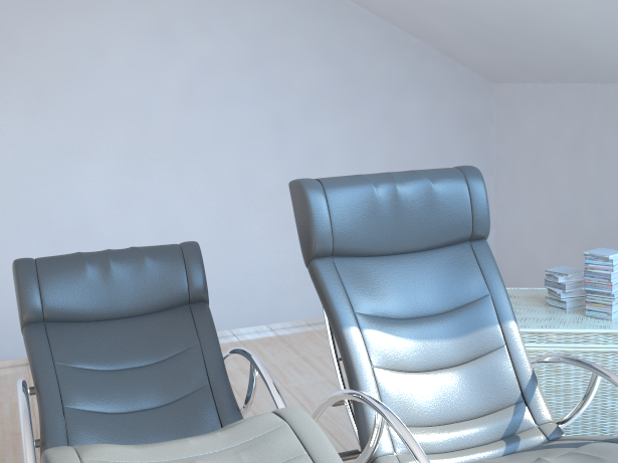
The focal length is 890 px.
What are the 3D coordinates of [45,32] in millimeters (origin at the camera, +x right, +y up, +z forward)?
(-1461, 1104, 5008)

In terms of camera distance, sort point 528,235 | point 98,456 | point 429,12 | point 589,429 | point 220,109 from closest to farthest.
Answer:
point 98,456 < point 589,429 < point 429,12 < point 220,109 < point 528,235

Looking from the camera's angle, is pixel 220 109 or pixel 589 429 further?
pixel 220 109

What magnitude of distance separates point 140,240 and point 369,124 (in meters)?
1.63

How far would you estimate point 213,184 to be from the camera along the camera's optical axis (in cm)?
546

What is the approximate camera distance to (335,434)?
159 inches

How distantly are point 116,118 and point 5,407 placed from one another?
1.73 m

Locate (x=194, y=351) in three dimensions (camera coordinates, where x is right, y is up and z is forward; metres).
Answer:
(-0.43, -0.45, 3.37)

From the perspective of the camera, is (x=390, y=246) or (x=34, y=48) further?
(x=34, y=48)

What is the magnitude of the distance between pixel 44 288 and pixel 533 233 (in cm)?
335

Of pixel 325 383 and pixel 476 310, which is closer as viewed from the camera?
pixel 476 310

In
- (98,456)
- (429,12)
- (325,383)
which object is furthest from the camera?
(429,12)

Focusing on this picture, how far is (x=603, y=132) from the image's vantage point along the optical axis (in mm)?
4946

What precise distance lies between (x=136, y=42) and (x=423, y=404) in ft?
10.1

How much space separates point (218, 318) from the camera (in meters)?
5.60

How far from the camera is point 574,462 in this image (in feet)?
8.30

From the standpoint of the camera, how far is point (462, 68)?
5894 mm

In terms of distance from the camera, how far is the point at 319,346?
5.35 meters

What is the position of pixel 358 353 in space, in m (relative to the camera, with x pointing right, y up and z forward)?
(0.16, -0.41, 2.97)

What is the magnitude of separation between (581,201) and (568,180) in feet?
0.56

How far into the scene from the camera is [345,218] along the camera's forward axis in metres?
3.17

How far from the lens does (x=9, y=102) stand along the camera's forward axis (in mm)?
5000

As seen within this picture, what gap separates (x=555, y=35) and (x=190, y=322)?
238 cm
